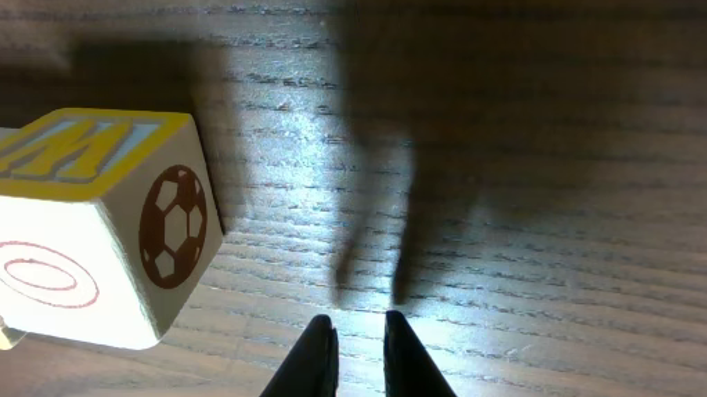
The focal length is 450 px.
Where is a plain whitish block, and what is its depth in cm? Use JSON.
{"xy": [75, 209], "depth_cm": 6.1}
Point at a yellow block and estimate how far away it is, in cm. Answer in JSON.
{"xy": [67, 158], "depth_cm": 7.0}
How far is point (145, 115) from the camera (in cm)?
8.2
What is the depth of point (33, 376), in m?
0.150
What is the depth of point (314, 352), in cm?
7.5
